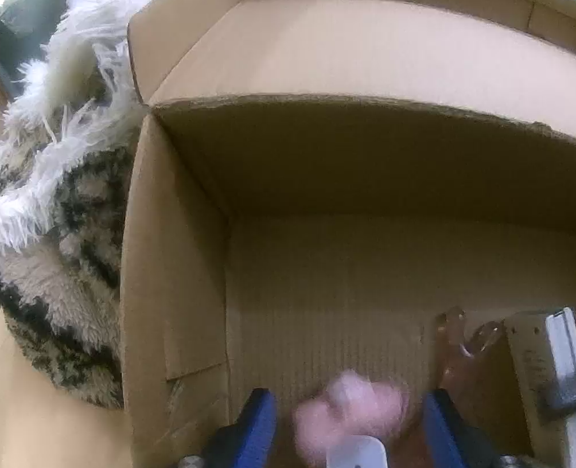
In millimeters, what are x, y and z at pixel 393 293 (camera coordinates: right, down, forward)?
(56, 32, 182)

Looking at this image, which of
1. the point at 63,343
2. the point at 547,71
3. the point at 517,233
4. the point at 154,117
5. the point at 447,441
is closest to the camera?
the point at 447,441

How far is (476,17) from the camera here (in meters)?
0.192

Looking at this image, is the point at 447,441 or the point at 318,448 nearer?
the point at 447,441

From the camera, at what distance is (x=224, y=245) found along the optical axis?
0.608 feet

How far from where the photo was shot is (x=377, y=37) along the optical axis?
0.434 ft

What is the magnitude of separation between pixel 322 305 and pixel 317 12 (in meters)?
0.157

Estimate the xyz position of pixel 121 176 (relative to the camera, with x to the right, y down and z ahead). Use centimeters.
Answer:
(-8.5, -3.2, 16.5)

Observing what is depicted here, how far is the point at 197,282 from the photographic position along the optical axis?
14.3cm

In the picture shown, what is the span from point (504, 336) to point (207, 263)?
0.168 meters

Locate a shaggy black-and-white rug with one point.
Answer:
(38, 234)

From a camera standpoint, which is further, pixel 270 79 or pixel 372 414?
pixel 372 414

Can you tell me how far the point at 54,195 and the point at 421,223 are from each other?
20.1cm

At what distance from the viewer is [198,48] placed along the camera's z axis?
0.427 feet

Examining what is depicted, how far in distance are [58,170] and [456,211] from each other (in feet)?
0.700

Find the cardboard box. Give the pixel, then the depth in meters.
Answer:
(176, 315), 0.119 meters

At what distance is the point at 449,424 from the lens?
3.19 inches

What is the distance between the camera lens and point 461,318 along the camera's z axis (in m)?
0.174

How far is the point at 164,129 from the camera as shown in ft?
0.350
